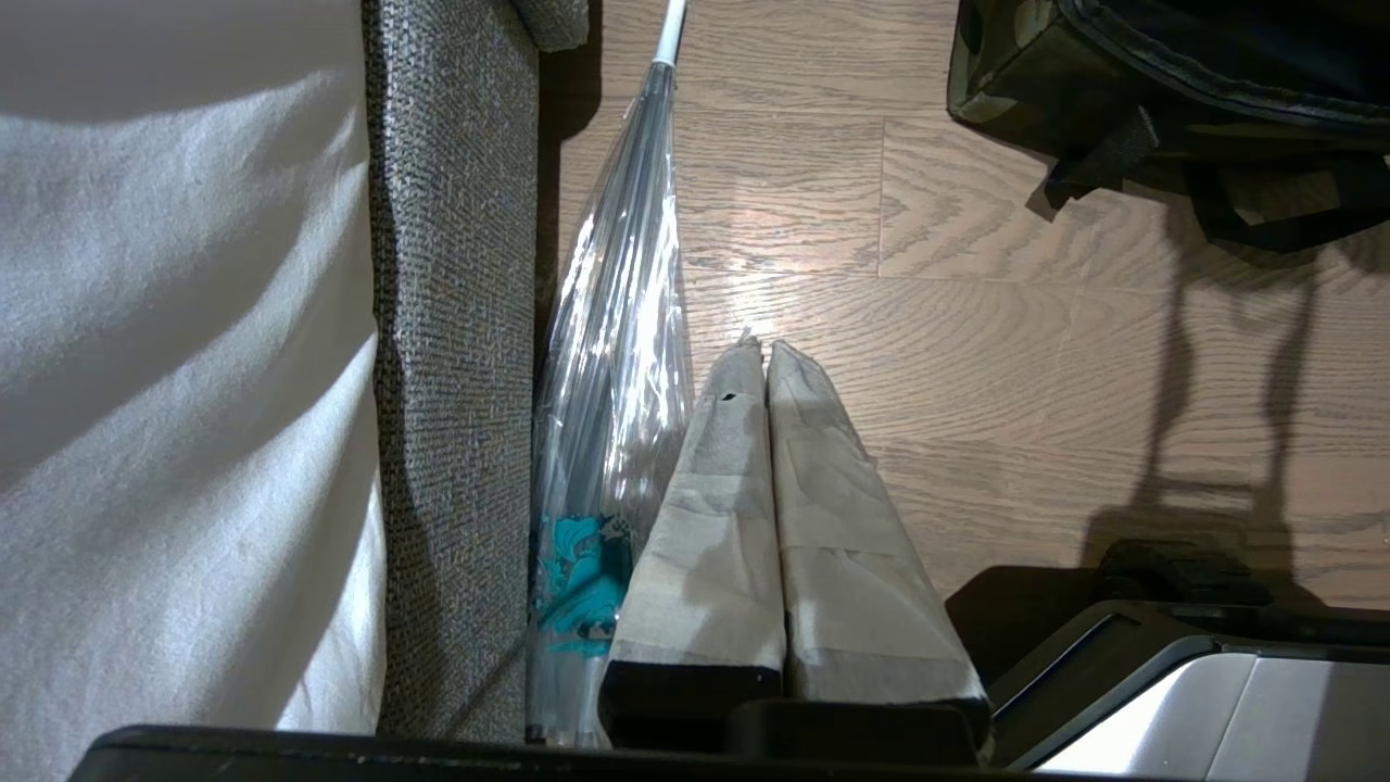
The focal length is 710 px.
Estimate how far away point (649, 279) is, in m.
0.553
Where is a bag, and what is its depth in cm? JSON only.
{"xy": [1126, 85], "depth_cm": 45.0}
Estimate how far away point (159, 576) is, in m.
0.158
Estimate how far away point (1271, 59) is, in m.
0.416
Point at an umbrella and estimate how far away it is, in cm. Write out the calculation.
Position in the image: (615, 376)
Endpoints: (547, 357), (687, 387)
Size in pixels = √((687 - 547)² + (387 - 357)²) = 143 px
Physical size ≈ 11.1 cm
Depth = focal length × physical size / size in pixels = 710 × 11.1 / 143 = 55.1 cm
